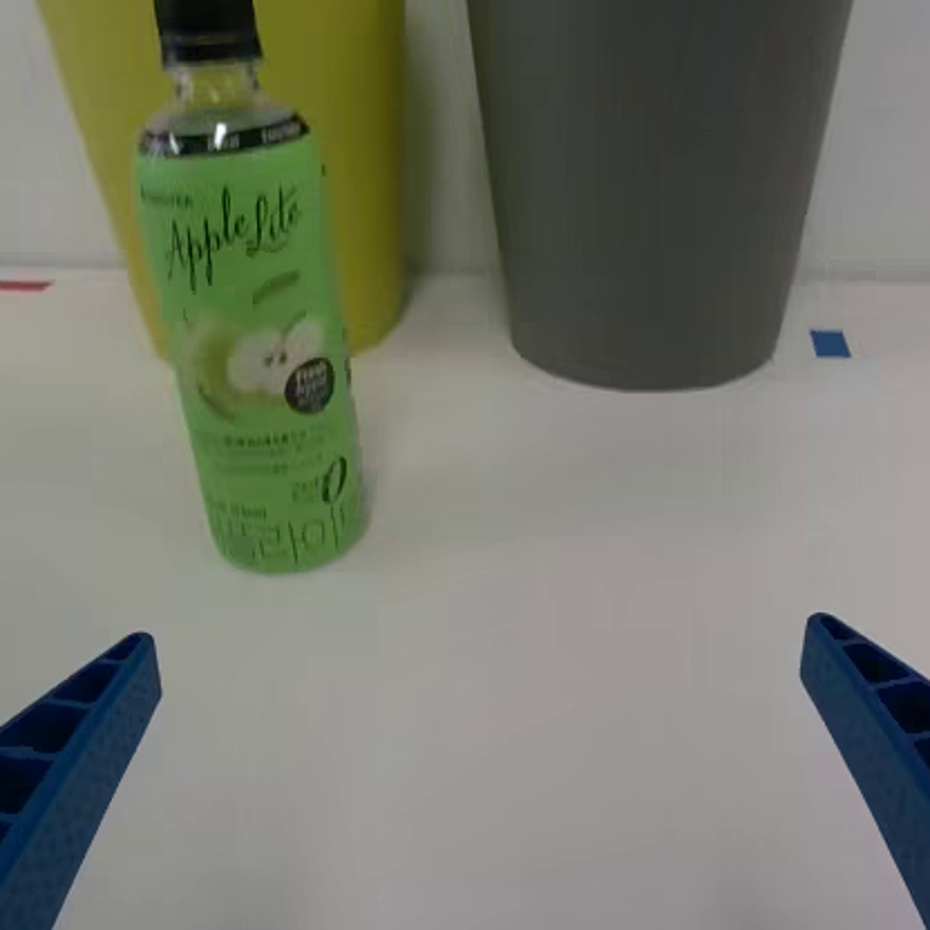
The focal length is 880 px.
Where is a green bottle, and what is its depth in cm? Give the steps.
Location: (233, 222)
Endpoints: (157, 290), (332, 267)
Size in the image = sqrt((332 - 157)**2 + (290 - 267)**2) = 177 px
Actual size ~ 5.8 cm
Distance = focal length * actual size / size in the image = 880 * 5.8 / 177 = 28.8 cm
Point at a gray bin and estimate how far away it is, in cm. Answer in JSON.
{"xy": [653, 133], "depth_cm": 38.9}
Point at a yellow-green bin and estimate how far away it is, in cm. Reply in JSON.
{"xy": [329, 19], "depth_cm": 41.2}
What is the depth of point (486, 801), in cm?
24.8
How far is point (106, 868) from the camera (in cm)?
23.4
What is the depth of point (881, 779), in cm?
11.9
